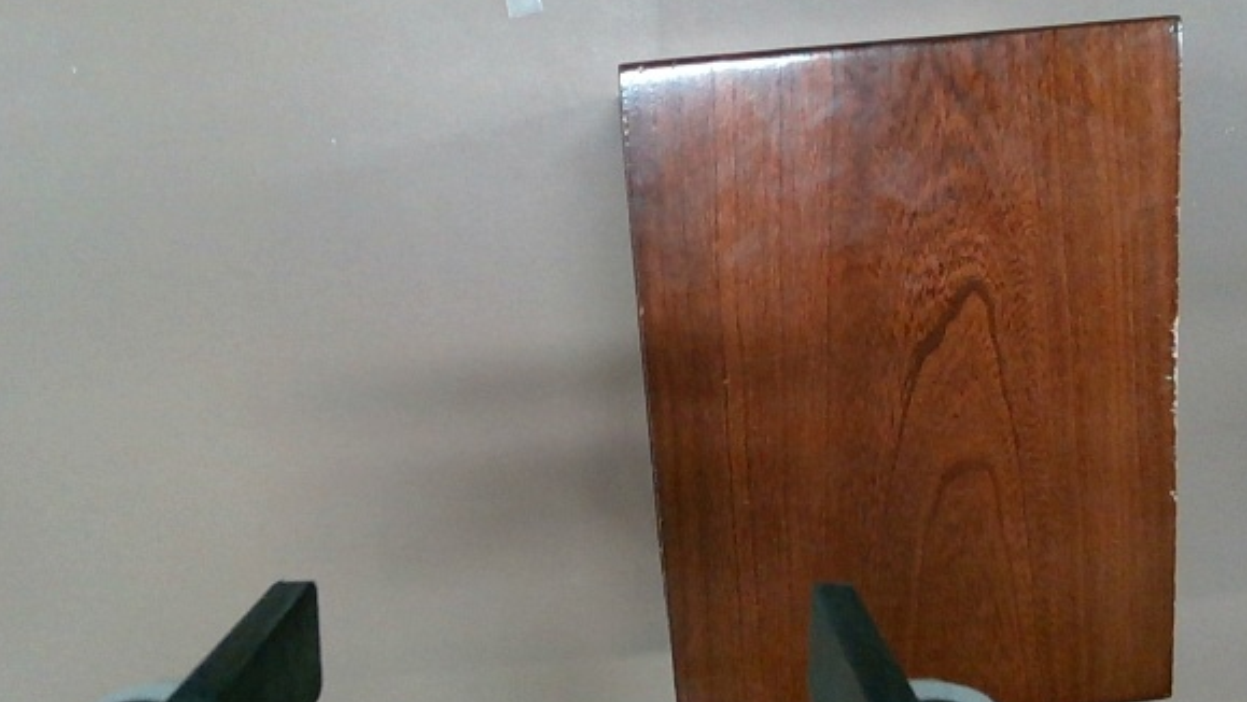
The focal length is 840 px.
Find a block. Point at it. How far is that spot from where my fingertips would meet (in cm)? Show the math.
Where the fingertips would meet: at (566, 605), depth: about 16.4 cm
Block: at (905, 246), depth: about 38.7 cm
Ahead = object depth - fingertip depth = 38.7 - 16.4 = 22.3 cm
Right of the fingertips: about 14.4 cm
Down from the fingertips: about -8.2 cm
Straight-line distance = sqrt(ahead^2 + right^2 + down^2) = sqrt(22.3^2 + 14.4^2 + (-8.2)^2) = 27.8 cm
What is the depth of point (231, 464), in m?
0.61
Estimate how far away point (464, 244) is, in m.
0.59
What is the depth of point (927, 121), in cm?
37.9
